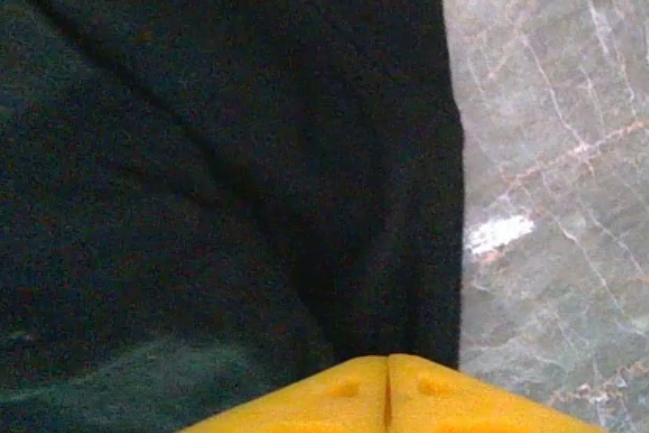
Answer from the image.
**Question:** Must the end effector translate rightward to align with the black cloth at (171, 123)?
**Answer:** no

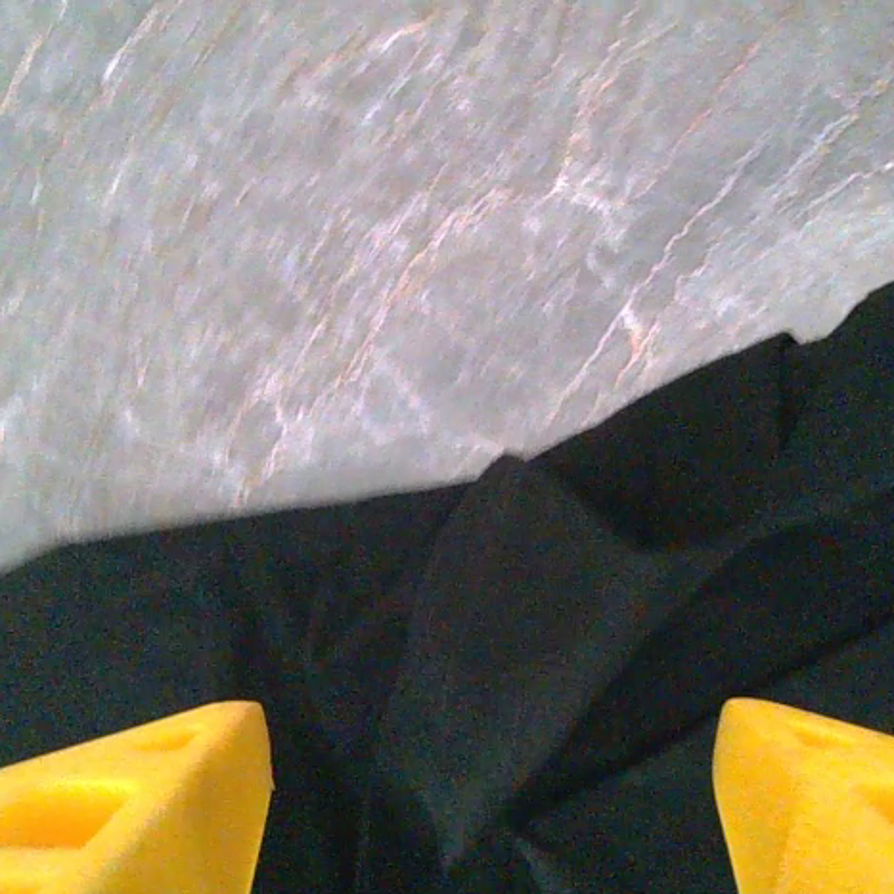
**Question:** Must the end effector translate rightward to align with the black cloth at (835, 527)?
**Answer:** yes

